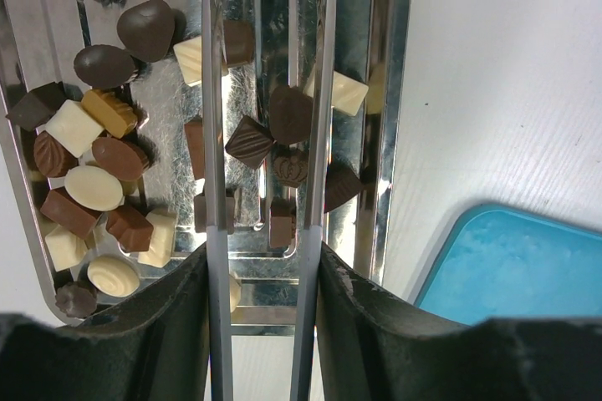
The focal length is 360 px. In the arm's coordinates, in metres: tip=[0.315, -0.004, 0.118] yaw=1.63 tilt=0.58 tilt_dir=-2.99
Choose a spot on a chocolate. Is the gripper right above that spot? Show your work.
Chocolate: pixel (38, 106)
Going straight down, the gripper lands at: (274, 182)
Offset right in the image: about -0.140 m
Offset up in the image: about 0.052 m
Image right, in the arm's axes = (cos(yaw), sin(yaw)) = (cos(1.63), sin(1.63)) = (-0.059, 0.998)
Image up, in the arm's axes = (-sin(yaw), cos(yaw)) = (-0.998, -0.059)
Move = offset right * image right + offset up * image up = -0.140 * (-0.059, 0.998) + 0.052 * (-0.998, -0.059) = (-0.044, -0.143) m
New position = tip + move = (0.315, -0.004) + (-0.044, -0.143) = (0.271, -0.147) m
Length of the move = sqrt((-0.044)^2 + (-0.143)^2) = 0.150 m
Lined up (within 0.02 m)? 0.150 >= 0.02, so no
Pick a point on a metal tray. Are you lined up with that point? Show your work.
Metal tray: pixel (30, 33)
Going straight down, the gripper lands at: (274, 182)
Offset right in the image: about -0.151 m
Offset up in the image: about 0.095 m
Image right, in the arm's axes = (cos(yaw), sin(yaw)) = (cos(1.63), sin(1.63)) = (-0.059, 0.998)
Image up, in the arm's axes = (-sin(yaw), cos(yaw)) = (-0.998, -0.059)
Move = offset right * image right + offset up * image up = -0.151 * (-0.059, 0.998) + 0.095 * (-0.998, -0.059) = (-0.086, -0.156) m
New position = tip + move = (0.315, -0.004) + (-0.086, -0.156) = (0.229, -0.160) m
Length of the move = sqrt((-0.086)^2 + (-0.156)^2) = 0.178 m
Lined up (within 0.02 m)? 0.178 >= 0.02, so no
